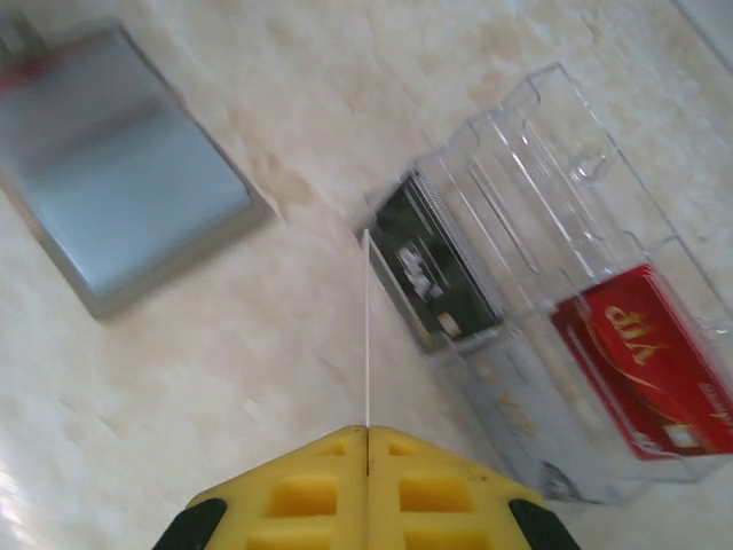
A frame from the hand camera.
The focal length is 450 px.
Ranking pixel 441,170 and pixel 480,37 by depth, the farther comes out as pixel 480,37.
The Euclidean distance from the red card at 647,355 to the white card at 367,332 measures 5.4 inches.
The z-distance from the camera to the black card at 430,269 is 9.4 inches.
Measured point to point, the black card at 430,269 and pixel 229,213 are 4.5 inches apart.
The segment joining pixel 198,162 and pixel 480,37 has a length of 9.4 inches.
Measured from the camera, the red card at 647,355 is 8.0 inches away.
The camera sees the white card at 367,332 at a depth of 10.1 inches.
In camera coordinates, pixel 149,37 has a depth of 10.9 inches.
